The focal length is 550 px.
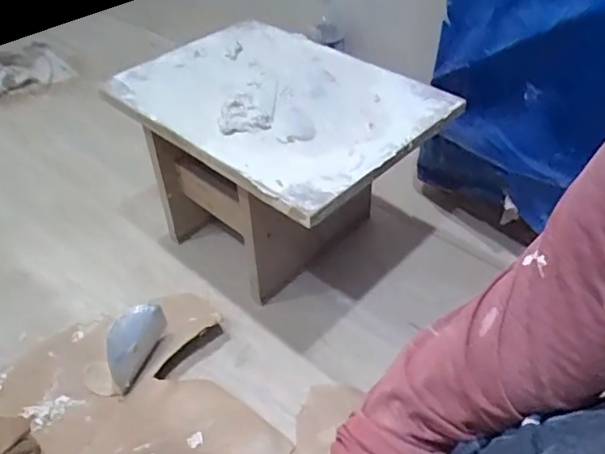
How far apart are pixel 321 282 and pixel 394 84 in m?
0.304

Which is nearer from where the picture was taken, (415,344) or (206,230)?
(415,344)

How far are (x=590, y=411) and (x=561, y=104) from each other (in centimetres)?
48.2

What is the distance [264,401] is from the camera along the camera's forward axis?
68.7 cm

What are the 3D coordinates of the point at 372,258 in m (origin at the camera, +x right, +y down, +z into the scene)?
(0.115, 0.051, 0.901)

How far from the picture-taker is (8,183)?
1033mm

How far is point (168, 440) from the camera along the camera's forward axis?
0.622 m

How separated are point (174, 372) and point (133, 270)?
21.1 centimetres

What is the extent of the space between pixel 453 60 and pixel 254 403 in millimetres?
513

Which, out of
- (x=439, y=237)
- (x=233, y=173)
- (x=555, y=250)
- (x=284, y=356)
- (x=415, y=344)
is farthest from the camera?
(x=439, y=237)

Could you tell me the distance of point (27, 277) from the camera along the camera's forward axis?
87.4cm

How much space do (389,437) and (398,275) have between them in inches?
19.31

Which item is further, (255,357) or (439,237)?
(439,237)

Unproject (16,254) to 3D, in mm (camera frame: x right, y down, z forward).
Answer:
(-455, 43, 882)

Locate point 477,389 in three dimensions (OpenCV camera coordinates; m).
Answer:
(0.097, 0.090, 0.309)

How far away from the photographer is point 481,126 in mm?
740

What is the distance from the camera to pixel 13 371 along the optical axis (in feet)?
2.431

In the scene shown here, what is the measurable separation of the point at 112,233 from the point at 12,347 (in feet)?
0.788

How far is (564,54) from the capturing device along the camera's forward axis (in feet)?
2.079

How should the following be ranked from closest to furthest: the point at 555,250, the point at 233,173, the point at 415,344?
the point at 555,250 → the point at 415,344 → the point at 233,173

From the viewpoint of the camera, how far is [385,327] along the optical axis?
0.760 meters

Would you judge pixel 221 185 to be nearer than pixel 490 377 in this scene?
No

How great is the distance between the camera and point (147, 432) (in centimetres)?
62.4
